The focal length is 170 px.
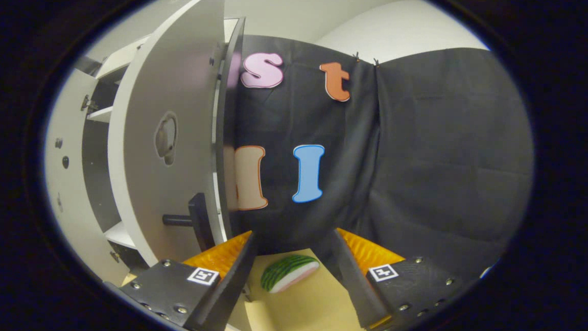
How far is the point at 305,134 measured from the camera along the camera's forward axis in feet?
2.519

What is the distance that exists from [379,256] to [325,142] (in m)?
0.760

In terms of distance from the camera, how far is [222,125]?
28.8 centimetres

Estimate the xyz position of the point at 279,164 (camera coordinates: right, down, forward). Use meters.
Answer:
(-0.067, -0.004, 0.738)

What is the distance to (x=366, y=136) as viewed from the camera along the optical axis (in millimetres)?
867

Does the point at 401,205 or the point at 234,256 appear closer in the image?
the point at 234,256

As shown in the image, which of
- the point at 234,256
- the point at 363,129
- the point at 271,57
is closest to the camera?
the point at 234,256

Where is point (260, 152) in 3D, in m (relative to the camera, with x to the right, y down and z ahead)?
(-0.144, -0.062, 0.700)

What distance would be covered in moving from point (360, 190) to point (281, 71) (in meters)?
0.863

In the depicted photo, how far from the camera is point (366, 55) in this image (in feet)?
3.150

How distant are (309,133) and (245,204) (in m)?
0.482

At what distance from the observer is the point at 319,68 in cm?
76.3

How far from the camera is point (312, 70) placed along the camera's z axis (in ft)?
2.459

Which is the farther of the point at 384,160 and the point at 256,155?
the point at 384,160

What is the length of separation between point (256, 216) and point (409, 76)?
1246mm

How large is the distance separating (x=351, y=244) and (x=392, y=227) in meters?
0.899

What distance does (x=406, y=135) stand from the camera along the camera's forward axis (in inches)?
29.23

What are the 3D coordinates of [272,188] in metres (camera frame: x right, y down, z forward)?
(-0.100, 0.121, 0.738)

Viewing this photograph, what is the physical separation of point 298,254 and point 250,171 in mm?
589

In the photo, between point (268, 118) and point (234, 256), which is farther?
point (268, 118)

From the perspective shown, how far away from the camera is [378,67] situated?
2.852 feet

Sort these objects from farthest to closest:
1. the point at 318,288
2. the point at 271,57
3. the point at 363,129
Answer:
the point at 363,129 → the point at 271,57 → the point at 318,288

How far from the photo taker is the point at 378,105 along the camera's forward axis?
89.9 cm
